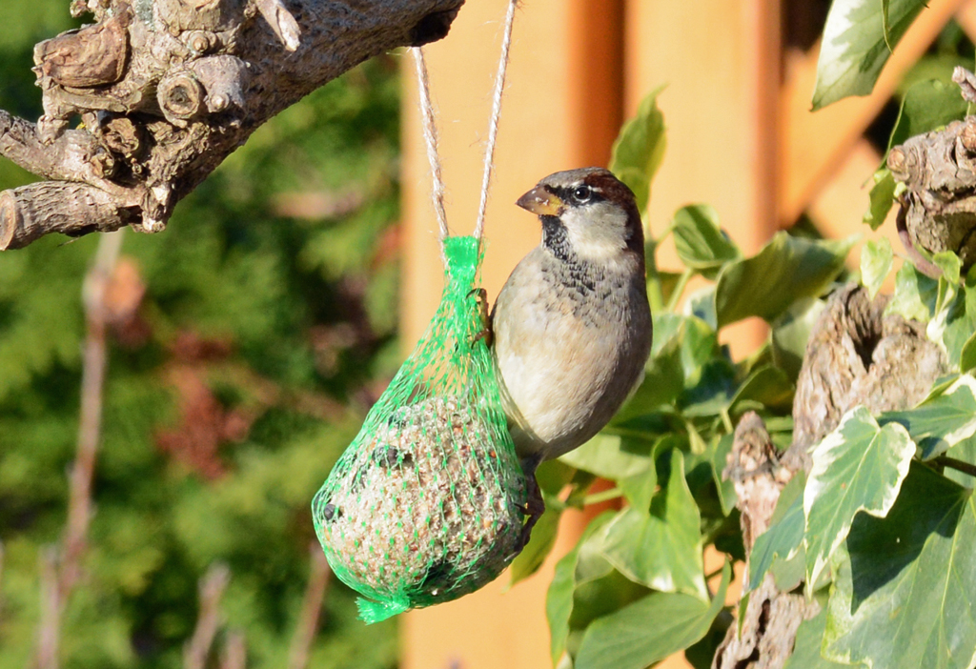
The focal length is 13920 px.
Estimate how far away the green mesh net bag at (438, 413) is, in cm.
402.0
